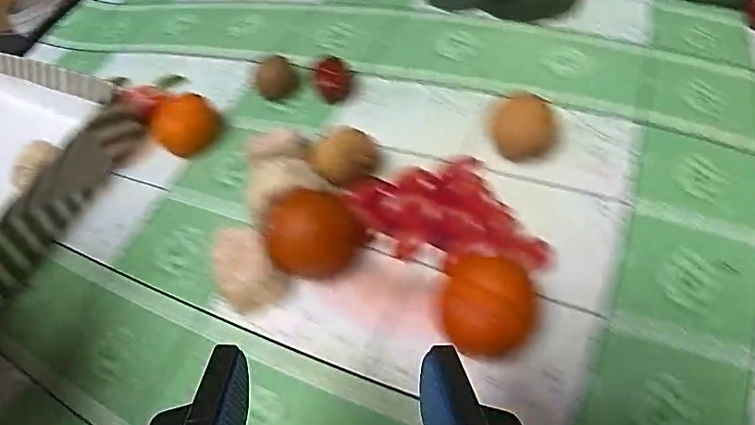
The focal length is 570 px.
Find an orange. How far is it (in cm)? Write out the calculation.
Position in the image: (183, 123)
Opposite edges: (165, 147), (205, 100)
Apparent size = √((205 - 165)² + (147 - 100)²) = 62 px
Actual size ≈ 3.0 cm
Depth = focal length · actual size / apparent size = 570 · 3.0 / 62 = 27.6 cm
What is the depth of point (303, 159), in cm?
22.7
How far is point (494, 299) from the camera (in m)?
0.159
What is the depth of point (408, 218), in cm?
21.7
